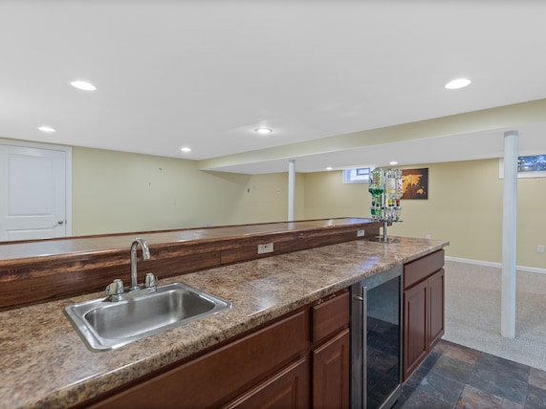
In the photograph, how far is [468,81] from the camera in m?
2.06

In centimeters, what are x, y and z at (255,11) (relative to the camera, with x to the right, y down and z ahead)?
(-8, -95, 135)

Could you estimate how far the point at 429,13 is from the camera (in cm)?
134

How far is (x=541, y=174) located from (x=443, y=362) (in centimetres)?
437

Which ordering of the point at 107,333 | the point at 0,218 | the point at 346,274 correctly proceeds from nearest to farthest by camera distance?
the point at 107,333 < the point at 346,274 < the point at 0,218

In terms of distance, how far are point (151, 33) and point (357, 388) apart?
2.18 meters

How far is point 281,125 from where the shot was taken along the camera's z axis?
334 centimetres

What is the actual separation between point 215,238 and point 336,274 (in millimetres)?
665

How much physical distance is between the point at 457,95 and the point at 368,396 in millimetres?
2393

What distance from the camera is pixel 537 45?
1578 millimetres

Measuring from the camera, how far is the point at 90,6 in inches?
51.4

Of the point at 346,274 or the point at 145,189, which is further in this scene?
the point at 145,189

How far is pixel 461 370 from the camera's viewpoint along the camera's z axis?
2107mm

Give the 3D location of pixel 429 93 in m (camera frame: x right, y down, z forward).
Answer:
(1.31, -0.93, 2.29)

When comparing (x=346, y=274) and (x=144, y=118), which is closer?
(x=346, y=274)

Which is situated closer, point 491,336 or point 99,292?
point 99,292

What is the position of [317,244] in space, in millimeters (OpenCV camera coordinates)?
(346, 306, 2107)

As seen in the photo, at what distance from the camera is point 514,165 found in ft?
8.60

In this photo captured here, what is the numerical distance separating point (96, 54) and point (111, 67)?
160mm

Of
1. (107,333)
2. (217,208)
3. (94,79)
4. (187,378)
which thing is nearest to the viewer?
(187,378)

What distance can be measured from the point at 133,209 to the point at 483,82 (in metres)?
5.49

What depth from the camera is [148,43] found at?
1.62 metres

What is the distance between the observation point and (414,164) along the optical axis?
6003 millimetres
